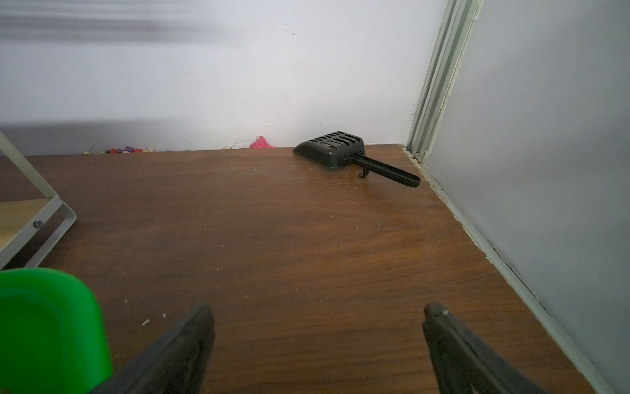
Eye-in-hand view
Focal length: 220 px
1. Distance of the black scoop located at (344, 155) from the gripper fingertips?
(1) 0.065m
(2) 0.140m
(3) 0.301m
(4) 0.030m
(3)
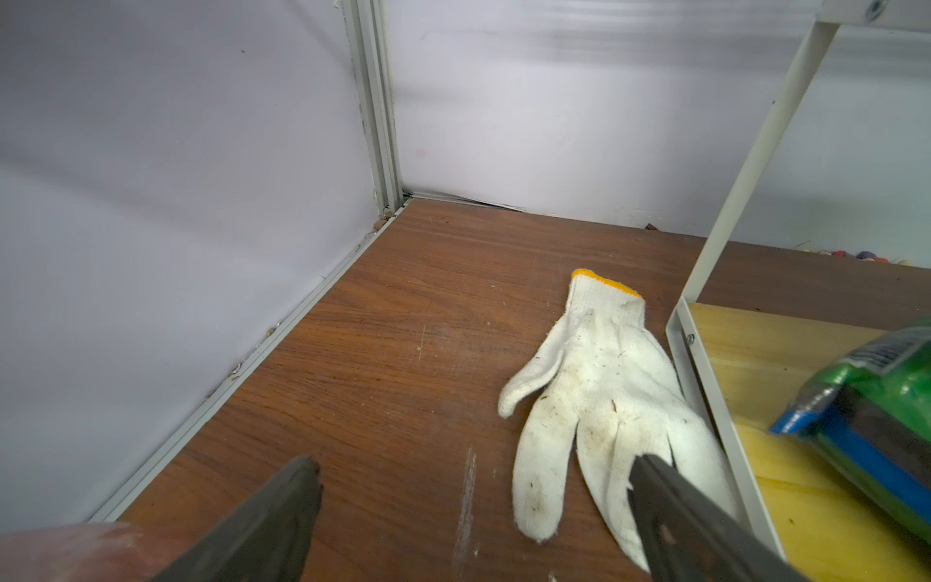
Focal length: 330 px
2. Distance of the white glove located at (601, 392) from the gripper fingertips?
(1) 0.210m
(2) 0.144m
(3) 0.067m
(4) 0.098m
(2)
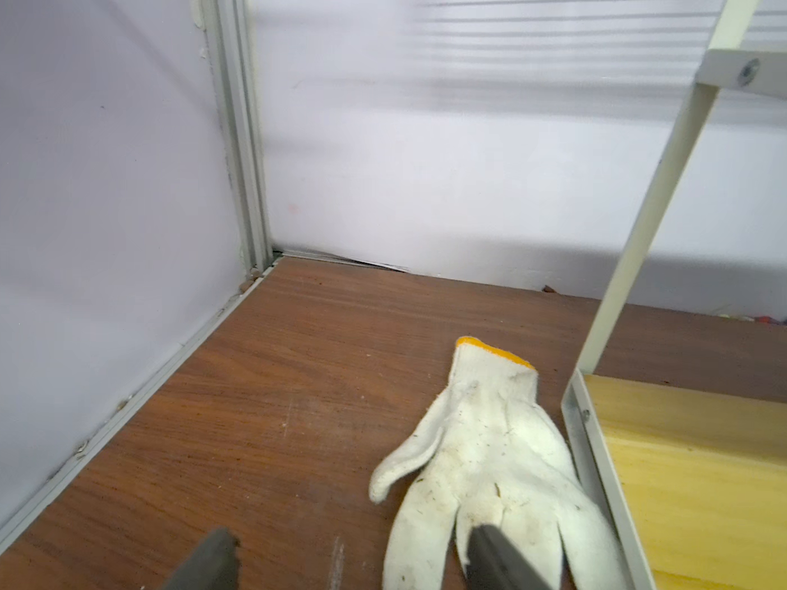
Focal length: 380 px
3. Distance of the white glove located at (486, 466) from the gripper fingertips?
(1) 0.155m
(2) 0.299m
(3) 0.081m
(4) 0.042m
(1)
